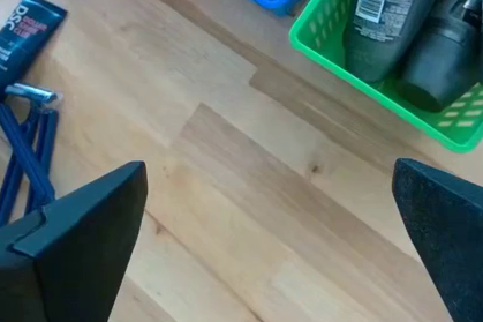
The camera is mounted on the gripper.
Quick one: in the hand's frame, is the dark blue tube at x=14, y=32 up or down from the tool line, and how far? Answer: Up: 15 mm
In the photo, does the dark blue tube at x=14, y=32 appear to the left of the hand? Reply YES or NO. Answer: YES
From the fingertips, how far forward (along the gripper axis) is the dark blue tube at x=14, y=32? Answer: Approx. 208 mm
